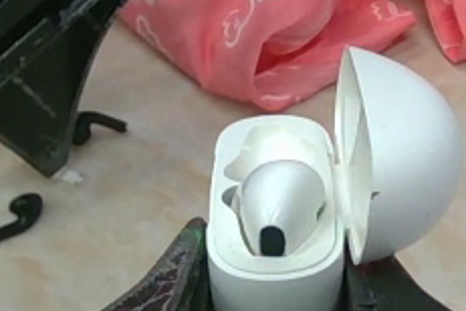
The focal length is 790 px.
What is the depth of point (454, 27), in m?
0.491
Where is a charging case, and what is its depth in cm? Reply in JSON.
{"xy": [392, 162], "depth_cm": 10.8}
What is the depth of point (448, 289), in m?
0.366
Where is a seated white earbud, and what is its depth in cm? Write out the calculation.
Pixel: (279, 204)
Opposite edges: (235, 208), (325, 208)
Span in the image = 325 - 235 = 90 px
Actual span ≈ 1.3 cm
Distance = focal length × actual span / span in the image = 790 × 1.3 / 90 = 11.4 cm
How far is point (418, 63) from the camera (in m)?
0.490
